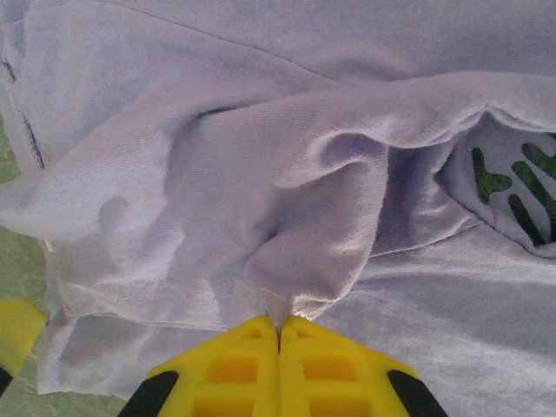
Query: I want to know how far the spot at pixel 360,373 is from the spot at pixel 74,114. Measure in inches. Round it. Number only.
Result: 7
Query: What depth would a depth sensor at the camera report for the spot at pixel 109,329? Measure in inches. Round it. Number only.
Result: 8
Query: Please report the distance between the lens and the spot at pixel 399,227. Measure in inches. Round it. Number only.
Result: 5
Query: Camera-to-spot at pixel 41,247 range? Measure in inches. Round it. Number only.
Result: 8
